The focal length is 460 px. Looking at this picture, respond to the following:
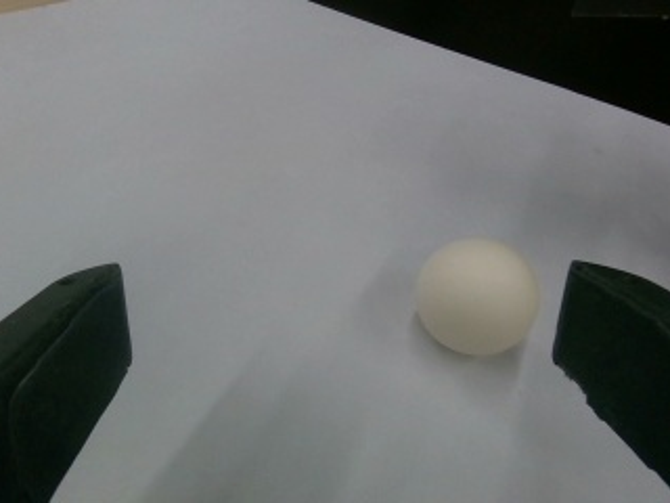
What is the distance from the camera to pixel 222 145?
238mm

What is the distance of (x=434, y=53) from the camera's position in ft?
1.271

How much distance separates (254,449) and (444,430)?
0.202 ft

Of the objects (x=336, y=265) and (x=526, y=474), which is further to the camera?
(x=336, y=265)

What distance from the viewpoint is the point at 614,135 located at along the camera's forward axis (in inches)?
13.13

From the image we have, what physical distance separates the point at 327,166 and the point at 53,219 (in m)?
0.133

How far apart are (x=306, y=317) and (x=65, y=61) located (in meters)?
0.237

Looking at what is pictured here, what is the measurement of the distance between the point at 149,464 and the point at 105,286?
0.073 metres

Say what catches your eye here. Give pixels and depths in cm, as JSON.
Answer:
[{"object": "ball", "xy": [478, 294], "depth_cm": 14.9}]

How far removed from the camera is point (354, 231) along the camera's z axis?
0.687ft

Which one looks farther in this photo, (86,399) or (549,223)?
(549,223)

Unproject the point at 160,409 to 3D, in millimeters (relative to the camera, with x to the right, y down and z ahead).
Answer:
(-53, 48, 134)

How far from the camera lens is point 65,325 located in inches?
2.53

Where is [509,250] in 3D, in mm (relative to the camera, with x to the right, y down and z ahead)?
(58, 0, 158)

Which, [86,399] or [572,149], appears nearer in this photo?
[86,399]

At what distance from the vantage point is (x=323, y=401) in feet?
0.486

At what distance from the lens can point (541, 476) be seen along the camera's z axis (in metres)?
0.146

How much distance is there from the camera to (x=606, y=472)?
15.2 cm
